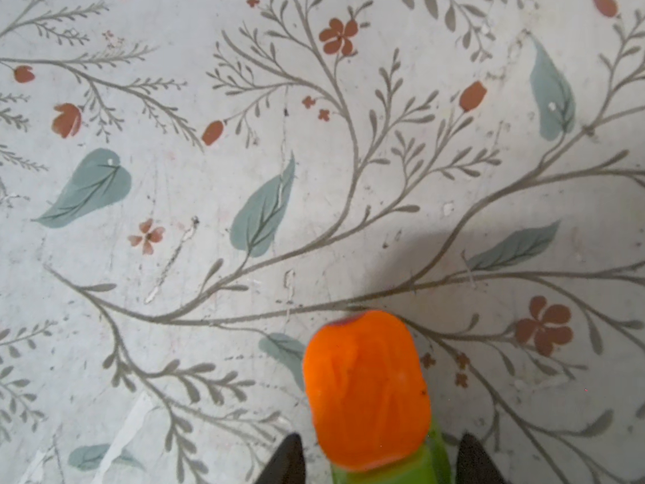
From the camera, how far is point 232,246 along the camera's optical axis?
0.13m

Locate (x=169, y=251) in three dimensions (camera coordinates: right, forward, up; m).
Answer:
(-0.047, 0.132, -0.003)

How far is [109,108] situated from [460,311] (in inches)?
5.18

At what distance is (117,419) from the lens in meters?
0.13

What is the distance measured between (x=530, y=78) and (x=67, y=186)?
0.507 feet

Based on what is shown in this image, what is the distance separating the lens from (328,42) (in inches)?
5.01

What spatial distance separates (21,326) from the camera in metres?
0.14

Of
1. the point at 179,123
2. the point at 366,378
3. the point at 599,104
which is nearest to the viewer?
the point at 366,378

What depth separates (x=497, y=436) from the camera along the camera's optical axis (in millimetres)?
103

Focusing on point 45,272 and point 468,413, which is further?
point 45,272

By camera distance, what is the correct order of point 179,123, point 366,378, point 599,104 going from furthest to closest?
1. point 179,123
2. point 599,104
3. point 366,378

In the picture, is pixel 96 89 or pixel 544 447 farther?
pixel 96 89

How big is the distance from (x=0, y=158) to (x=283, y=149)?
9.9 cm

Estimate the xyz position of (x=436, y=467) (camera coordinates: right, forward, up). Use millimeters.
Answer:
(27, 87, -49)

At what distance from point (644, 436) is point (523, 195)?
0.232ft

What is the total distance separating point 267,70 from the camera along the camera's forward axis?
13.1cm

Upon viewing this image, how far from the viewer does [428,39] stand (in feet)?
0.39

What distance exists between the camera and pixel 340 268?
0.12 m

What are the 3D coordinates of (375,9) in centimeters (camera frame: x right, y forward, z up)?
(1.8, 12.5, 7.2)

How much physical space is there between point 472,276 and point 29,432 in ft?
0.47

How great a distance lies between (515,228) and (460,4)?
7.1 centimetres

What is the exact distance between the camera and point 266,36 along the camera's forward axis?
0.435 feet

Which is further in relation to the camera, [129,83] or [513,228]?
[129,83]
